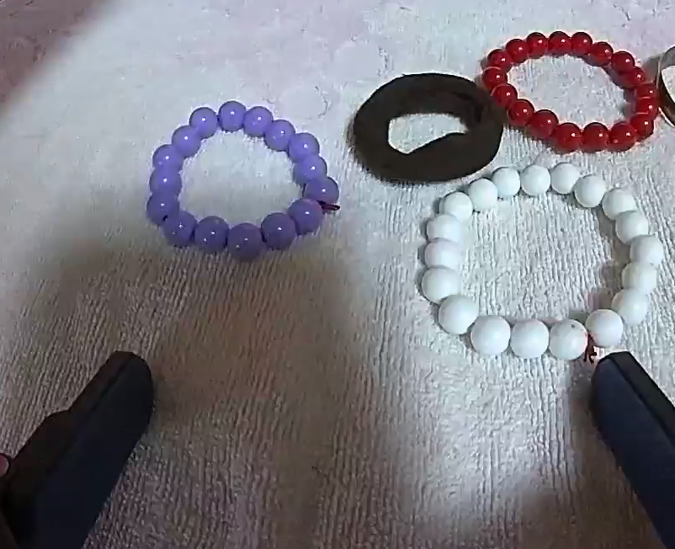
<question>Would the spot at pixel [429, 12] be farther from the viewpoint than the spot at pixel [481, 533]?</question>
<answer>yes</answer>
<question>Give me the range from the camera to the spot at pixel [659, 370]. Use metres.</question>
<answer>0.103 m</answer>
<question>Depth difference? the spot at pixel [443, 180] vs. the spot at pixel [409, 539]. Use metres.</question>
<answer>0.052 m</answer>
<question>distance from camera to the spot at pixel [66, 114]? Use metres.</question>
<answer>0.173 m</answer>
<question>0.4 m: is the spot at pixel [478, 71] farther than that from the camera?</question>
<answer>no</answer>
